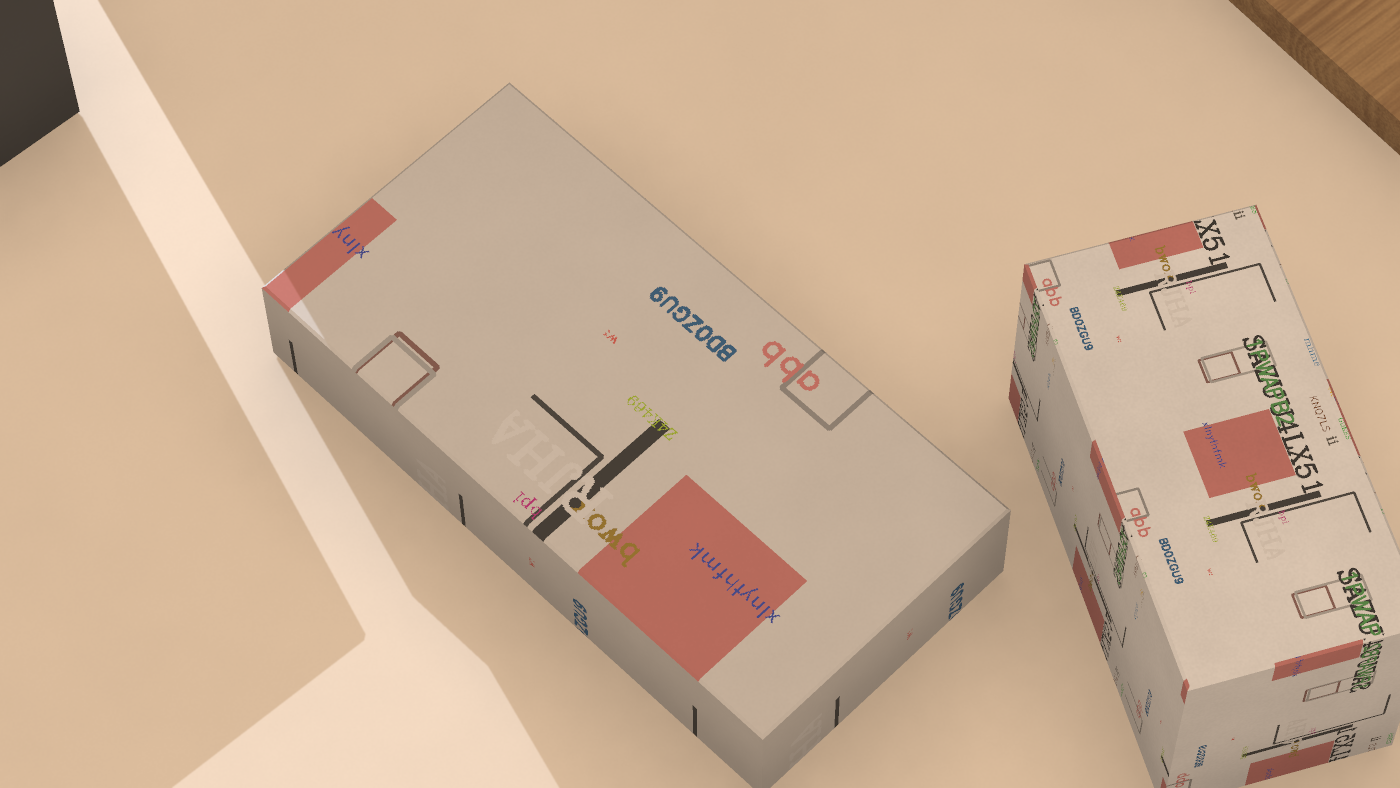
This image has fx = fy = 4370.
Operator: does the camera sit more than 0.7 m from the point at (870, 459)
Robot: Yes.
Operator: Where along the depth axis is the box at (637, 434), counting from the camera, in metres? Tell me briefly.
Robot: From the viewpoint of this photo, the box at (637, 434) is 1.133 m away.
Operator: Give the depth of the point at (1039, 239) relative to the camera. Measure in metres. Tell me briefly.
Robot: The z-distance from the camera to the point at (1039, 239) is 1.203 m.
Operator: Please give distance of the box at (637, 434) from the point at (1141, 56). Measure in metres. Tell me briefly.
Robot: The estimated distance from the point at (1141, 56) to the box at (637, 434) is 0.202 m.
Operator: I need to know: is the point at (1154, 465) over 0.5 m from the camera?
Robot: Yes.
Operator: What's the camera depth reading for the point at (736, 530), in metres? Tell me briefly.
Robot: The range from the camera to the point at (736, 530) is 1.119 m.
